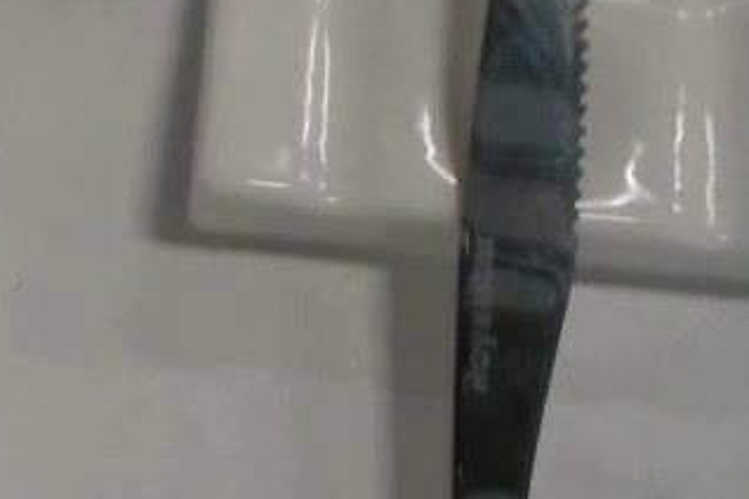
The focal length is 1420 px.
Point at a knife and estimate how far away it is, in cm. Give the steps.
Location: (502, 420)
Endpoints: (455, 384), (547, 390)
Size in pixels = √((547 − 455)² + (390 − 384)²) = 92 px
Actual size ≈ 1.4 cm
Distance = focal length × actual size / size in pixels = 1420 × 1.4 / 92 = 21.6 cm
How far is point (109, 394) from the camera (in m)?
0.225
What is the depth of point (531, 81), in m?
0.210
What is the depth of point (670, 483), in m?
0.228
